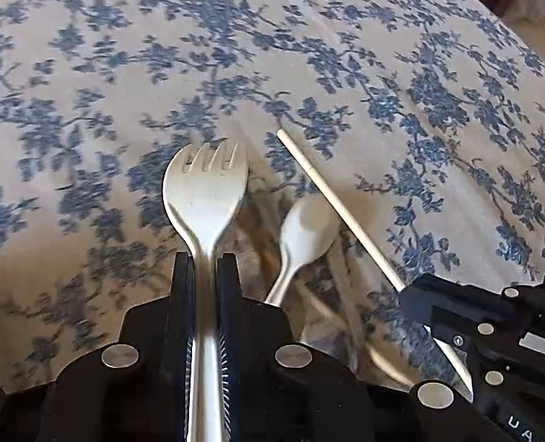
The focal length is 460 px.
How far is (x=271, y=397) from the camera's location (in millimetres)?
79

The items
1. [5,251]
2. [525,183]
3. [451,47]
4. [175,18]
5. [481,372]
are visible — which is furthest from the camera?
[451,47]

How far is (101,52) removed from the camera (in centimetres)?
33.3

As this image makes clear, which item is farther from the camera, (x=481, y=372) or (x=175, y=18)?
(x=175, y=18)

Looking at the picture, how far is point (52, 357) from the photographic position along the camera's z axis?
0.213 m

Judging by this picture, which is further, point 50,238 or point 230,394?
point 50,238

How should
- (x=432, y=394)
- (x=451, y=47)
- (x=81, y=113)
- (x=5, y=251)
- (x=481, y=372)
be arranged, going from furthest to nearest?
(x=451, y=47)
(x=81, y=113)
(x=5, y=251)
(x=481, y=372)
(x=432, y=394)

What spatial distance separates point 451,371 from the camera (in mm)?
242

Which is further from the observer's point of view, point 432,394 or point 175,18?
point 175,18

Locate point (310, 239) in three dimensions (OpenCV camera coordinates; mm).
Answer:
(21, 10, 251)

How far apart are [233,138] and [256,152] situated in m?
0.019

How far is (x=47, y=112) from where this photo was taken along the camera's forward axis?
293 millimetres

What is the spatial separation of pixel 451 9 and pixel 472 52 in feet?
0.265

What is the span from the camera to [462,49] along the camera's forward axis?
1.329 ft

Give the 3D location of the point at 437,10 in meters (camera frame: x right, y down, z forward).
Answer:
(0.187, -0.219, 0.436)

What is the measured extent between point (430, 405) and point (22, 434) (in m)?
0.072

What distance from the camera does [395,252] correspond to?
27.7 cm

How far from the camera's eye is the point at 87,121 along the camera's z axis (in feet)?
0.966

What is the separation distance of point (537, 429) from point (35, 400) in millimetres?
146

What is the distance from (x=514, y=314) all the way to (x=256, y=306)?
13.6 centimetres

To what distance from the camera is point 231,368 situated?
84 millimetres

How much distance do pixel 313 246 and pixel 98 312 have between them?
0.400ft

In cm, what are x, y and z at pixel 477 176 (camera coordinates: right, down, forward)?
(15.5, -2.8, 31.8)
